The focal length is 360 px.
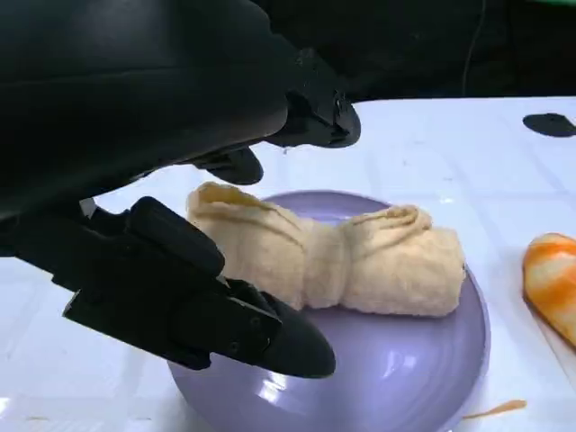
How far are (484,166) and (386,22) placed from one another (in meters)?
0.441

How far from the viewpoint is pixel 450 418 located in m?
0.163

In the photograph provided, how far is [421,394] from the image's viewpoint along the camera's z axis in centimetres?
18.9

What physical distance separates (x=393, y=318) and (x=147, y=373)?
0.156m

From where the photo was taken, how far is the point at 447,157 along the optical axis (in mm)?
366

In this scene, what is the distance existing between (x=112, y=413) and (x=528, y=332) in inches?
9.96

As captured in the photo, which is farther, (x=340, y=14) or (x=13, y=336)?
(x=340, y=14)

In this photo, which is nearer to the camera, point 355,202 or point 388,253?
point 388,253

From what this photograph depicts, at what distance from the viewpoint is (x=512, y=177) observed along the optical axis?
33.5 centimetres

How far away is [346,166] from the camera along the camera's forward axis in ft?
1.193

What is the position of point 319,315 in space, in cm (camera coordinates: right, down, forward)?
(1.8, 6.4, 23.2)

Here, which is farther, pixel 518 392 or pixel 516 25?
pixel 516 25

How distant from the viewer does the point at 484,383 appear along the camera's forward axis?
198 millimetres

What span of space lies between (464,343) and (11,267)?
13.13 inches

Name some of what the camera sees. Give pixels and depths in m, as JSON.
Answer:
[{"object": "plate", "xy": [404, 379], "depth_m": 0.198}, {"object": "towel", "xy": [334, 260], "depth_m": 0.208}]

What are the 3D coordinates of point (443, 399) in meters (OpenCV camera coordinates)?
(0.077, 0.094, 0.180)

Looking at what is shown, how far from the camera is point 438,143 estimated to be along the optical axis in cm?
38.7

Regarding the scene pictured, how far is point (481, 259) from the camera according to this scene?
264 mm
